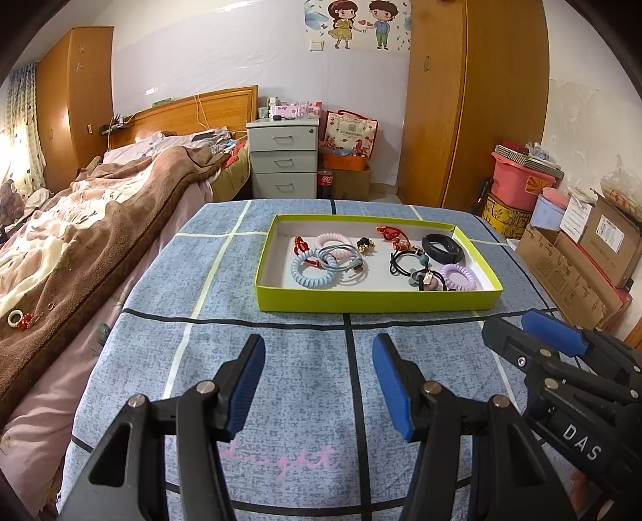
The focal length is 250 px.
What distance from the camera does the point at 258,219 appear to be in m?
0.392

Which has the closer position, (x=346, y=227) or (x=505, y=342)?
(x=505, y=342)

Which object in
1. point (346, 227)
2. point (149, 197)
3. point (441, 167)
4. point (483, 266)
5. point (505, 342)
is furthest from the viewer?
point (441, 167)

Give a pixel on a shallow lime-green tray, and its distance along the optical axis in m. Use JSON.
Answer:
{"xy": [377, 299], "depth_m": 0.230}

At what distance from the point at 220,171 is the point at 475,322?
1.151 metres

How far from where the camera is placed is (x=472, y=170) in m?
0.914

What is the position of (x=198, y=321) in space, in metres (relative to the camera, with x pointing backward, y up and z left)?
(-0.228, -0.046, 0.122)

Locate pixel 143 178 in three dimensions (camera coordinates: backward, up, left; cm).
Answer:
(-86.1, 44.8, 80.3)

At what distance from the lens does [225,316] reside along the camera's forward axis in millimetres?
233

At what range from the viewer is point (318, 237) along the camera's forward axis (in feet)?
1.105

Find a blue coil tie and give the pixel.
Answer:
[311, 273]

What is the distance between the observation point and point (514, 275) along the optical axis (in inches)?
11.79

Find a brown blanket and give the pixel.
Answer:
(80, 224)

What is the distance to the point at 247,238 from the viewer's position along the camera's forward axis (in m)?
0.345

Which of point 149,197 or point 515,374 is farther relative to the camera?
point 149,197

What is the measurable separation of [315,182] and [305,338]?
1.322 m

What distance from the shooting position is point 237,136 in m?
1.435

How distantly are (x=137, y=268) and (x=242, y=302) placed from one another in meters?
0.420

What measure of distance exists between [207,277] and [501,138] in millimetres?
1289

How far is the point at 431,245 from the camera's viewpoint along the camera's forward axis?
31.9 centimetres

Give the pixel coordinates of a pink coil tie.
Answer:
[332, 241]
